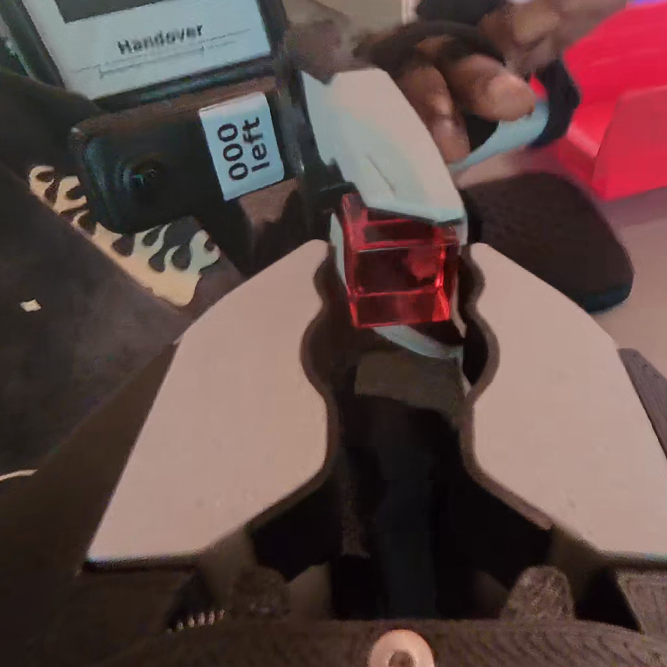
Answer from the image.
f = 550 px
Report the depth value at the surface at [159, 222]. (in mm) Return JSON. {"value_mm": 235}
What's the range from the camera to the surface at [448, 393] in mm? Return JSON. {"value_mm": 358}
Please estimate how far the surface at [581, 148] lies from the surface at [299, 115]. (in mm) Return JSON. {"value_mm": 350}
